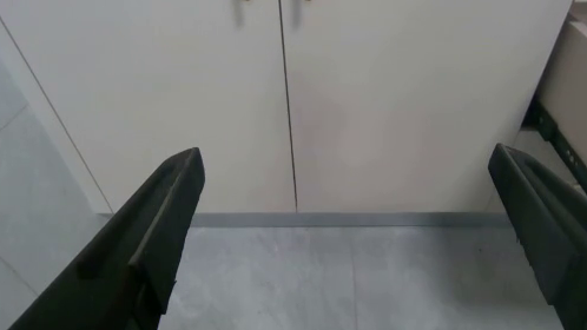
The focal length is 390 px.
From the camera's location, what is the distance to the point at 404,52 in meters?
0.58

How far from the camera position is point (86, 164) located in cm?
75.3

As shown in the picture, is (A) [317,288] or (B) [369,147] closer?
(B) [369,147]

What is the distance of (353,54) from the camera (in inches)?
22.97

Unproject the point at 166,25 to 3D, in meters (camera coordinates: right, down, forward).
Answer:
(-0.179, -0.199, 0.566)

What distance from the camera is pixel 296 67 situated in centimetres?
60.1

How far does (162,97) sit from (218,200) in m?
0.26

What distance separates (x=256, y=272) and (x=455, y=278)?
0.44 m

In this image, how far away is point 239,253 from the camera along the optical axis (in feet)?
2.94

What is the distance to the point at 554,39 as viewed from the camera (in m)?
0.55

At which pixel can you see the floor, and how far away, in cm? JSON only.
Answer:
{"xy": [345, 278], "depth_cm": 83.2}

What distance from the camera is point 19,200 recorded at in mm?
640

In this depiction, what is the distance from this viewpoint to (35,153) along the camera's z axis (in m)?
0.68

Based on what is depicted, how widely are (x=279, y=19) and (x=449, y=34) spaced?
24.9 centimetres

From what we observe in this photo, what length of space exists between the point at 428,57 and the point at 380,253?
47.4cm

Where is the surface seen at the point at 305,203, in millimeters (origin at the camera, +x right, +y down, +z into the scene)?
(27, 81, 814)

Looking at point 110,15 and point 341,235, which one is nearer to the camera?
point 110,15

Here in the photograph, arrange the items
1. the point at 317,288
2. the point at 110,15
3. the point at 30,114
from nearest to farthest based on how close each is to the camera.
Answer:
1. the point at 110,15
2. the point at 30,114
3. the point at 317,288
